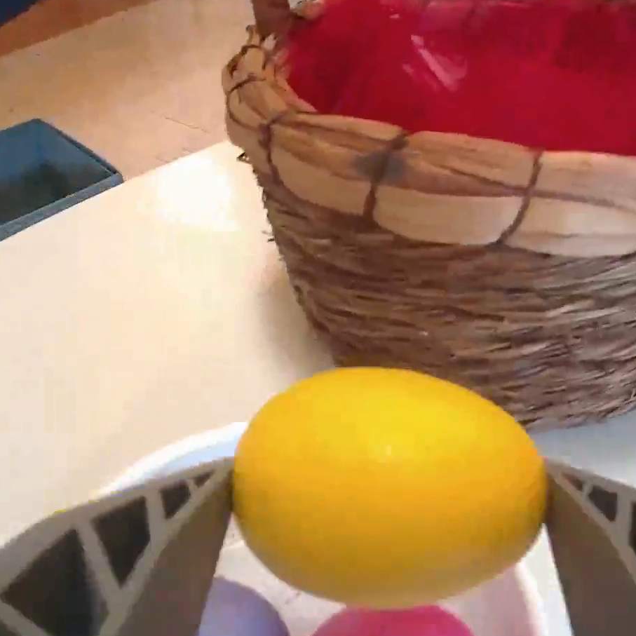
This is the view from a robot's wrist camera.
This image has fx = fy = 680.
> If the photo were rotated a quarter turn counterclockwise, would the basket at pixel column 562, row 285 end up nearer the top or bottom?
top
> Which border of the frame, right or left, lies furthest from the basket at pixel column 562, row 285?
left
